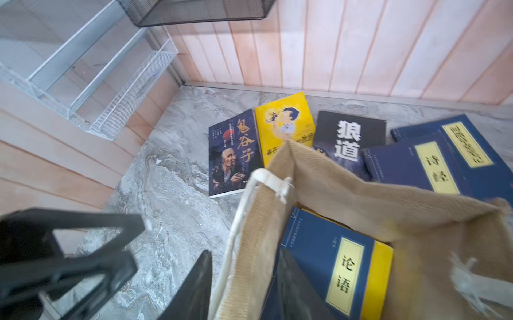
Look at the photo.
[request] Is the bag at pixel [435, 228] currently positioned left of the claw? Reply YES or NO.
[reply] NO.
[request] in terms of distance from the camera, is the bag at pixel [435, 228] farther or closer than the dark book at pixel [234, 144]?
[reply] Closer.
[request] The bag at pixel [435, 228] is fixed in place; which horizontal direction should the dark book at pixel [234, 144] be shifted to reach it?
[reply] Right.
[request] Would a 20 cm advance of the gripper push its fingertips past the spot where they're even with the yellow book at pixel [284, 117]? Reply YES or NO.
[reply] NO.
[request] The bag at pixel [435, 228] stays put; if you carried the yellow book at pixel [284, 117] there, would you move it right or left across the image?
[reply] Right.
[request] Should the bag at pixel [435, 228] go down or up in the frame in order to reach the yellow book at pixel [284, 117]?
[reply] Up.
